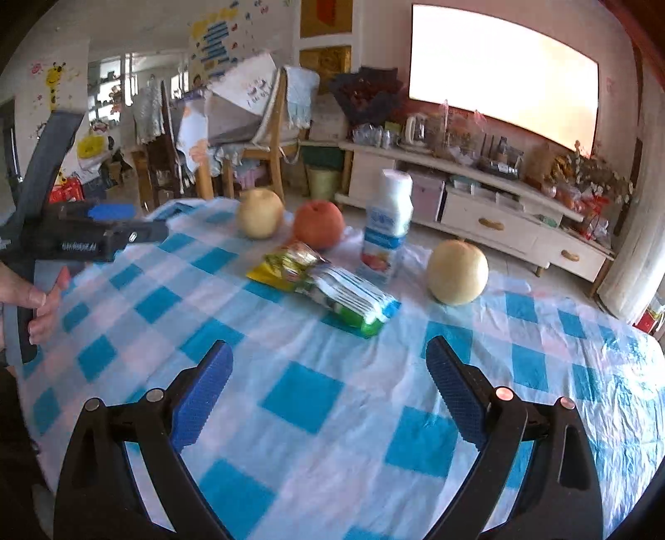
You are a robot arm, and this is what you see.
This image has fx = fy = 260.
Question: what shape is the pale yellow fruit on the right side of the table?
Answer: It's round, roughly like a ball.

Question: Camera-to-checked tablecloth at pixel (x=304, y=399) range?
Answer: 8 inches

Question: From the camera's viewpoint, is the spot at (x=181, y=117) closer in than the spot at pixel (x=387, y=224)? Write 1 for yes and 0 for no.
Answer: 0

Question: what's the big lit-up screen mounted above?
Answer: a long white cabinet with drawers

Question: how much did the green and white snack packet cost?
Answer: can't tell from the photo

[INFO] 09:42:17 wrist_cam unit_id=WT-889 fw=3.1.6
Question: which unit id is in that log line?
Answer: WT-889

